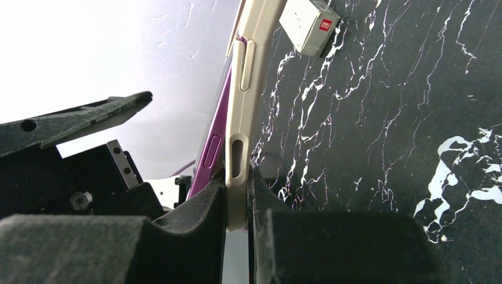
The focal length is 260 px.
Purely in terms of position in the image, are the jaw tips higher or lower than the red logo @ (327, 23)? lower
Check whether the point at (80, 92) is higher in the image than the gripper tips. yes
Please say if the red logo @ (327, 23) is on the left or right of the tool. right
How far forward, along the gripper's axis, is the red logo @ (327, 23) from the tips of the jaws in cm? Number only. 22.6
